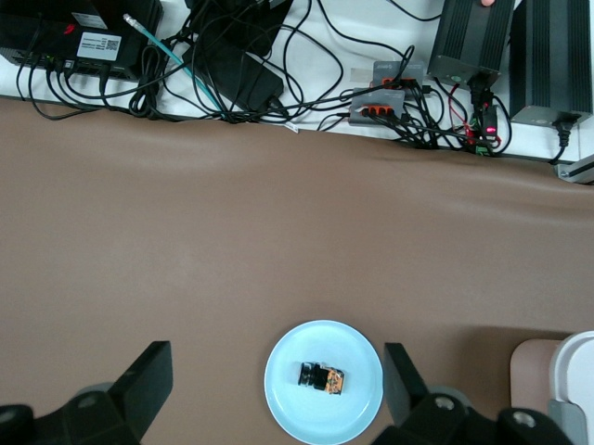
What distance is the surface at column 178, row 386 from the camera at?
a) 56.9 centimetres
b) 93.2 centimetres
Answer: a) 56.9 centimetres
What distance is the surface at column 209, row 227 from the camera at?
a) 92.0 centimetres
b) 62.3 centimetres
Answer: b) 62.3 centimetres
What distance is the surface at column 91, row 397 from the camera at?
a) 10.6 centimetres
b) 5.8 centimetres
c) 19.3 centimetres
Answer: a) 10.6 centimetres
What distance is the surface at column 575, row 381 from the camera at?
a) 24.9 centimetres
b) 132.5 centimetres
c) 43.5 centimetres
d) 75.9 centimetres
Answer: c) 43.5 centimetres
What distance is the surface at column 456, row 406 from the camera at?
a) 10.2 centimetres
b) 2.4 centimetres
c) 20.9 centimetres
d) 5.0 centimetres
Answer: a) 10.2 centimetres
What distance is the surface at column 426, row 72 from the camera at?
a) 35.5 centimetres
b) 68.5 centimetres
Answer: b) 68.5 centimetres
